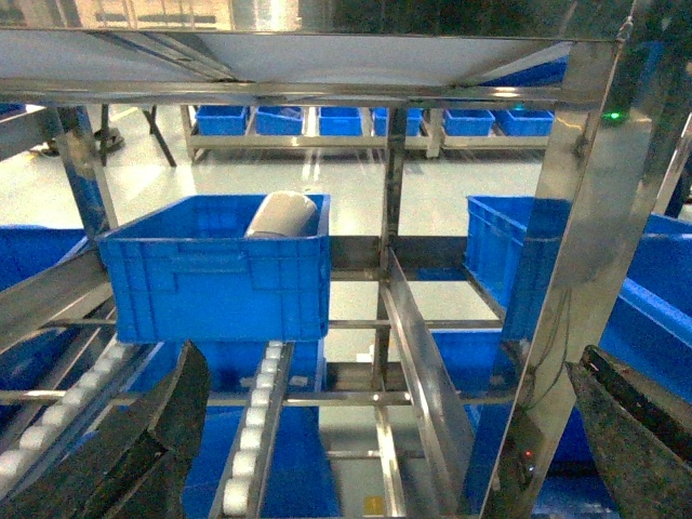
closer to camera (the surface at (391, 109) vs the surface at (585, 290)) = surface at (585, 290)
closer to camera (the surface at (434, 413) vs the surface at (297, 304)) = surface at (434, 413)
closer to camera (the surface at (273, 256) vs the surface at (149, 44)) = surface at (149, 44)
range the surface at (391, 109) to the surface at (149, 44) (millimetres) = 716
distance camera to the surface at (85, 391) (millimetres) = 547
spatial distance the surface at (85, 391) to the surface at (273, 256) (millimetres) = 291
